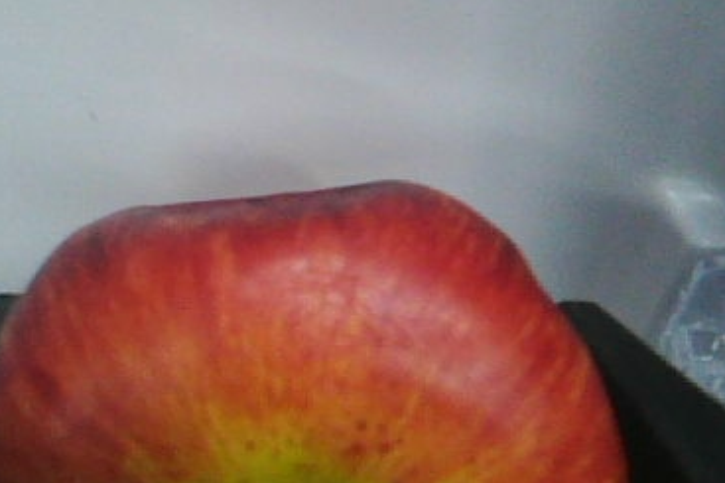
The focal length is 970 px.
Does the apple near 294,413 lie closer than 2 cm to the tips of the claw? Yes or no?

no

